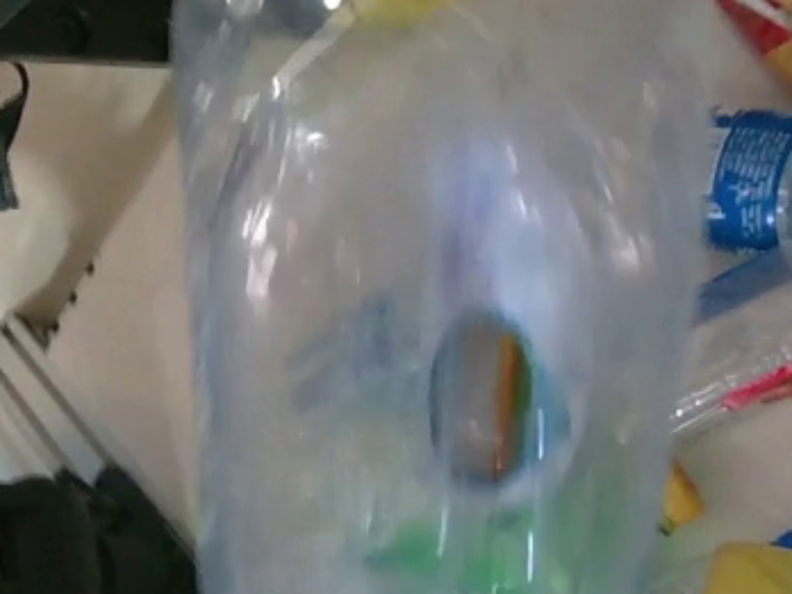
Q: is the blue-capped bottle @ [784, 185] to the right of the robot's gripper? Yes or no?
A: yes
Q: Does a forward move of 17 cm leave the gripper's fingertips short of the blue-capped bottle? Yes or no?
A: yes
